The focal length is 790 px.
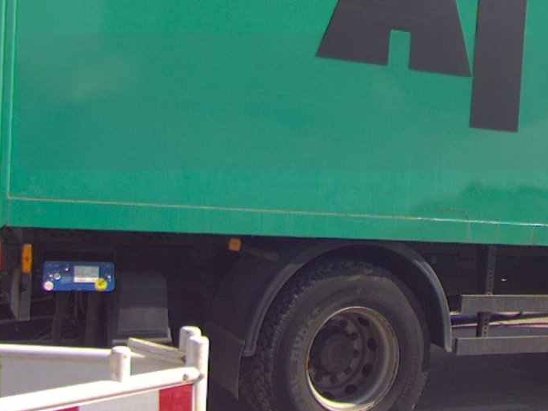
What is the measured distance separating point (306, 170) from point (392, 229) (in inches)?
24.9

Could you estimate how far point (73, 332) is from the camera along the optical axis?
152 inches

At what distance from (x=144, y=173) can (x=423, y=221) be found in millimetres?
1618

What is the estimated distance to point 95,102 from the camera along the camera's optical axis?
368 cm

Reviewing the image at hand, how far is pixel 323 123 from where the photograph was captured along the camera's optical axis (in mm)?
4202

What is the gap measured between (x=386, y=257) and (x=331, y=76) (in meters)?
1.16

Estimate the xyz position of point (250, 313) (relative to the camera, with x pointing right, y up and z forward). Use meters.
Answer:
(-0.12, -0.53, 4.00)

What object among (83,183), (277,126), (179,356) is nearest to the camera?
(83,183)

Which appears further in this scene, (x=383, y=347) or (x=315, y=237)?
(x=383, y=347)

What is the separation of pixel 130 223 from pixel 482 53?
7.34 feet

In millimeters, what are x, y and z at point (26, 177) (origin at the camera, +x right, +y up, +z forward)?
(-1104, 119, 3563)

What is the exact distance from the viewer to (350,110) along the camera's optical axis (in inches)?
164

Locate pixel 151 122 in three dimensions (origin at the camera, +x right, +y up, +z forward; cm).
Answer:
(-57, 37, 373)

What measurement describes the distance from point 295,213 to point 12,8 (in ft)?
5.32

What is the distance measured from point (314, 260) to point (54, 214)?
1.43 meters

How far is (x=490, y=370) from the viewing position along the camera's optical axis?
6.24 metres

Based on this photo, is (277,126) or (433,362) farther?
(433,362)

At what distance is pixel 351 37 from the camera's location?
4.14 meters

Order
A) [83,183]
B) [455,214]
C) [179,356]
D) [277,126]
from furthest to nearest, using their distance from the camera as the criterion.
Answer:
[179,356] → [455,214] → [277,126] → [83,183]

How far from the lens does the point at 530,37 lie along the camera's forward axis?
4.65 meters

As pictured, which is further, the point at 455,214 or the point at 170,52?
the point at 455,214

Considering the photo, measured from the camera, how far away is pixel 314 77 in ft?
13.4

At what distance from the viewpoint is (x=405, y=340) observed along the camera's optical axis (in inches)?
174
